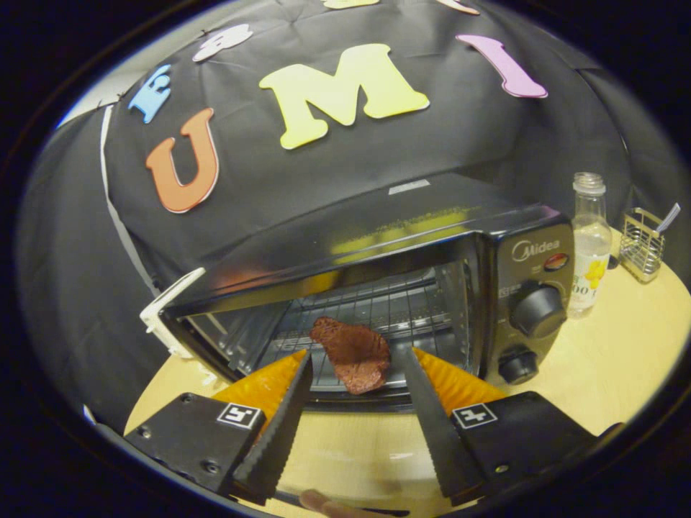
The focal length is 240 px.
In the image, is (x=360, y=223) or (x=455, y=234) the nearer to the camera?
(x=455, y=234)

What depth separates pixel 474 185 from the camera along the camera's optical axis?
0.643 feet

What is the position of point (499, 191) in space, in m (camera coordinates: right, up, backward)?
(0.126, 0.064, -0.153)

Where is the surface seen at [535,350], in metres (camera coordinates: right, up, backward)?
(0.153, -0.083, -0.126)

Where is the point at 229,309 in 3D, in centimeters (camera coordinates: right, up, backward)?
(-9.2, -4.4, -16.2)

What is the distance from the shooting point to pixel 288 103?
41.8 cm

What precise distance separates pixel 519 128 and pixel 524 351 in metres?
0.563

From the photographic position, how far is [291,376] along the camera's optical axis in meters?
0.108

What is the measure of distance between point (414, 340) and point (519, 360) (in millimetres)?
138

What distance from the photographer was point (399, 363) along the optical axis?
22.3 centimetres

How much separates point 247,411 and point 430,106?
59.1 centimetres

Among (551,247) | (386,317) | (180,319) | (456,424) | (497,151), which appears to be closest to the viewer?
(456,424)

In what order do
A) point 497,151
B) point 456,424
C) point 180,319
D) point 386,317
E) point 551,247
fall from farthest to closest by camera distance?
1. point 497,151
2. point 386,317
3. point 180,319
4. point 551,247
5. point 456,424

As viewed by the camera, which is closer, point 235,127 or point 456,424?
point 456,424

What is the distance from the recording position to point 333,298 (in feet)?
1.258

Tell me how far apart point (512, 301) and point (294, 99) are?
0.589 m

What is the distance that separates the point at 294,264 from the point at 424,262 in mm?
88

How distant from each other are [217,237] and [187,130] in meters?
0.391

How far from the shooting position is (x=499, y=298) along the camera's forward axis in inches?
4.24

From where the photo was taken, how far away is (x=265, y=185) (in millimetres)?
505

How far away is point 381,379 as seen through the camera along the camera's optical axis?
0.648 ft

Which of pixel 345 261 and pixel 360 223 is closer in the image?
pixel 345 261

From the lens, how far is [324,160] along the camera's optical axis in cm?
47.1
